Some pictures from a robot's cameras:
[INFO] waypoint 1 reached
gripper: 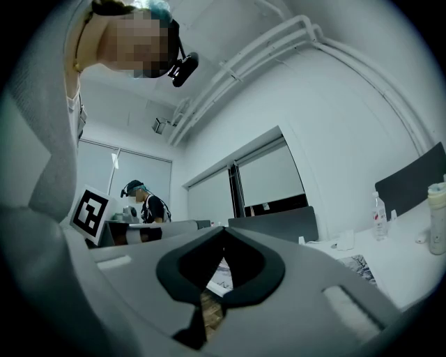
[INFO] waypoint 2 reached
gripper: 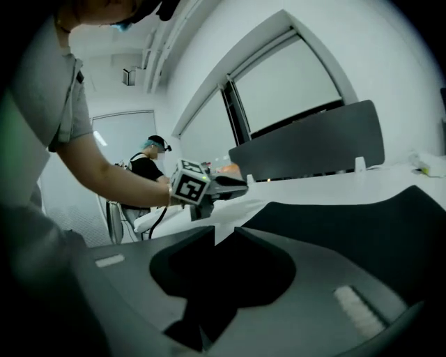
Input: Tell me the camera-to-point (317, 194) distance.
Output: roughly 0.25 m
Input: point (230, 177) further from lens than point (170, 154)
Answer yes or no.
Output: no
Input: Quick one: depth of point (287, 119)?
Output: roughly 0.60 m
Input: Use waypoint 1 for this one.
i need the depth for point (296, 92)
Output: roughly 0.76 m
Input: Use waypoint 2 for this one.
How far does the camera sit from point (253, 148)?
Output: roughly 0.57 m
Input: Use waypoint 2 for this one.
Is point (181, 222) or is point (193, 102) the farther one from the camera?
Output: point (193, 102)
